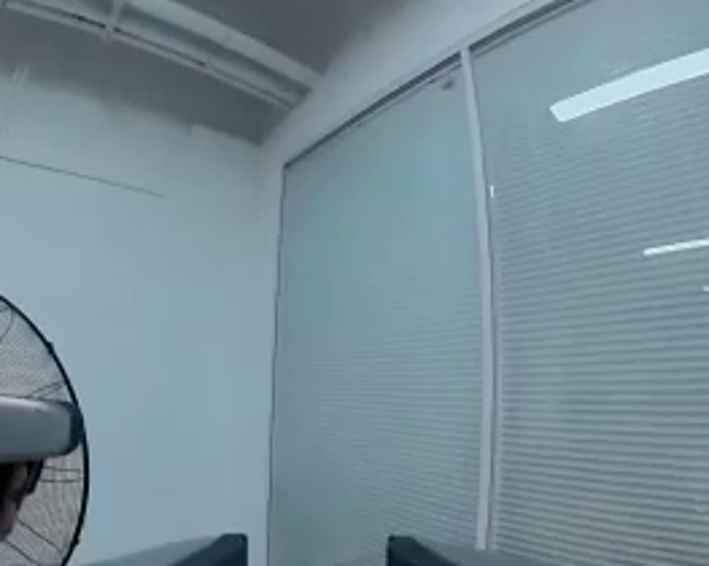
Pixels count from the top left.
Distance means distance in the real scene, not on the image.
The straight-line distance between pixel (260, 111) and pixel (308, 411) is 1.87 m.
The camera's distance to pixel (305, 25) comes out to 2.27 m.
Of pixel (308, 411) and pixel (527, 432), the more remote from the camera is pixel (308, 411).
